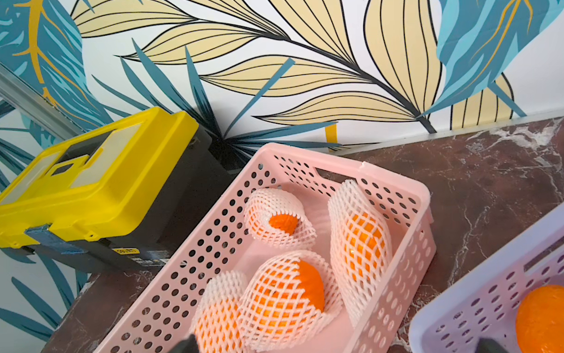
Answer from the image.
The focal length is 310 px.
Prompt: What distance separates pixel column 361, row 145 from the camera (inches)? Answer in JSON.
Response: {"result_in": 18.9}

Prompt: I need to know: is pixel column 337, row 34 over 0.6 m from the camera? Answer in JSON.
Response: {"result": false}

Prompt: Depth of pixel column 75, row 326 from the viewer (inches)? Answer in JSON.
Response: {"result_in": 22.7}

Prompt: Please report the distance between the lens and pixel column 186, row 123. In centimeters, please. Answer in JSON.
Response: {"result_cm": 45.6}

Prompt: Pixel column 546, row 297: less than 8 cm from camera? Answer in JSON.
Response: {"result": false}

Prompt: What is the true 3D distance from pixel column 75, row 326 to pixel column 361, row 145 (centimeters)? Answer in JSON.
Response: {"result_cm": 54.2}

